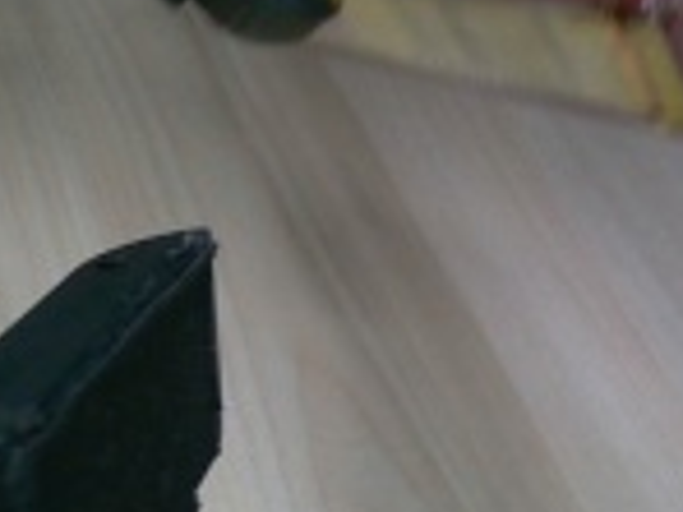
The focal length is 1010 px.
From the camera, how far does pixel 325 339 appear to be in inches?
8.95

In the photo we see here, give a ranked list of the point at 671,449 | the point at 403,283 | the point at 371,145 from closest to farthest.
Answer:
1. the point at 671,449
2. the point at 403,283
3. the point at 371,145

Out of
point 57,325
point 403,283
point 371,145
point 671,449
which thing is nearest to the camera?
point 57,325

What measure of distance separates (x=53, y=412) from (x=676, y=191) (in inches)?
7.57

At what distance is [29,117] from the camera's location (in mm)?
280

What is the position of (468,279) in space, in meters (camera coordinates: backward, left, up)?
(-0.230, -0.030, -0.005)

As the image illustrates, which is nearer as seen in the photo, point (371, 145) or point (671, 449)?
point (671, 449)

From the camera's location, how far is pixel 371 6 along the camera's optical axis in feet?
0.476

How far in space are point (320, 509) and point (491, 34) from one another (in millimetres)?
113

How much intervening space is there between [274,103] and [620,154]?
0.092m

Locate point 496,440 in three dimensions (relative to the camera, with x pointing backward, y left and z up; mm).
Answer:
(-207, -32, -38)

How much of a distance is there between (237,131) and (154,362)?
0.608ft

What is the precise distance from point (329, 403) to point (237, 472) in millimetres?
23

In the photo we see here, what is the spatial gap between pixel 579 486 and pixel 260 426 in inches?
2.67

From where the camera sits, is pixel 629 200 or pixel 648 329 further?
pixel 629 200

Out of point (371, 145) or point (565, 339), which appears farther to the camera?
point (371, 145)

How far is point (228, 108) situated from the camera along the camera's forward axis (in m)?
0.272

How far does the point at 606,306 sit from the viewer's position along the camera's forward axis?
0.720 feet

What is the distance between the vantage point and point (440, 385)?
0.709 ft

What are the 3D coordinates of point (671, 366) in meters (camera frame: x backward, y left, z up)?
(-0.209, -0.071, -0.024)

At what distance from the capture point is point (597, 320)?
0.715 feet

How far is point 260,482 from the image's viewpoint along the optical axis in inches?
8.32

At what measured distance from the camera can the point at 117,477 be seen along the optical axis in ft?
0.266
